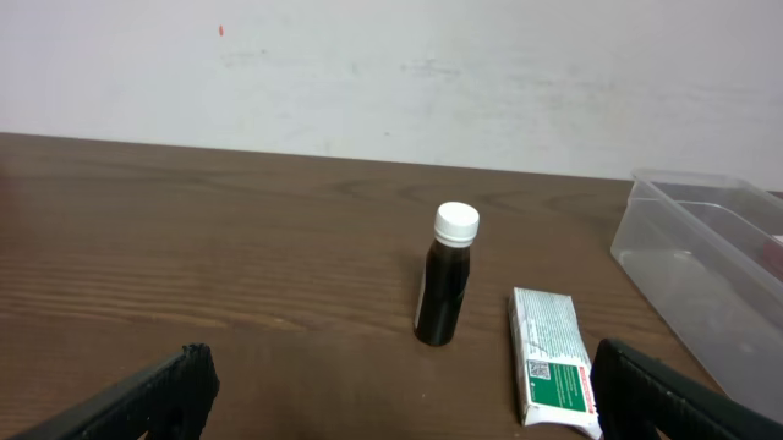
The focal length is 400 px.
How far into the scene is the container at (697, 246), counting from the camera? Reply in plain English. The depth of the container at (697, 246) is 32.8 cm.
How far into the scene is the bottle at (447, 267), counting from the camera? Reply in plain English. The depth of the bottle at (447, 267) is 28.1 cm.
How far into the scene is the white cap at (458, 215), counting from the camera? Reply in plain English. The depth of the white cap at (458, 215) is 27.1 cm.
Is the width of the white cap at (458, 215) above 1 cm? yes
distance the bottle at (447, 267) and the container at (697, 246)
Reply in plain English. The distance of the bottle at (447, 267) from the container at (697, 246) is about 22.1 cm.
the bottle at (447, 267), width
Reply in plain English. The bottle at (447, 267) is approximately 3.1 cm in width.
